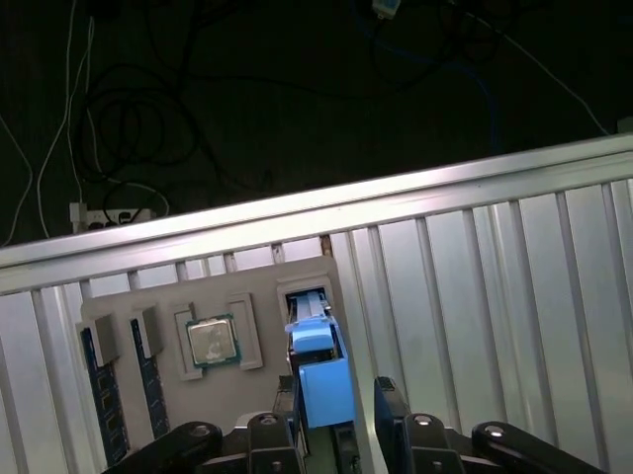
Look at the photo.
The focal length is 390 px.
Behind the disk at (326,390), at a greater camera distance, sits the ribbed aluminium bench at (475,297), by 6.4 in.
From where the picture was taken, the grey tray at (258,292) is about 12.2 in away.
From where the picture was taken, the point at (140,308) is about 11.7 in away.
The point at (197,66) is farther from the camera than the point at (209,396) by 32.2 in.
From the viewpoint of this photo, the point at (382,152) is 45.3 in away.
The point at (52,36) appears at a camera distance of 44.4 in.
